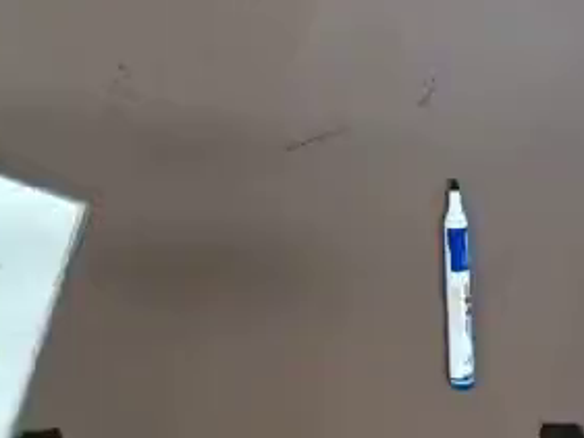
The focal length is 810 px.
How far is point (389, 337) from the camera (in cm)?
52.6
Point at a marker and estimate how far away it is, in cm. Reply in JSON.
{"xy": [456, 219], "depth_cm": 51.0}
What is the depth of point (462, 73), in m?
0.509
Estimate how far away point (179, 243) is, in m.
0.519
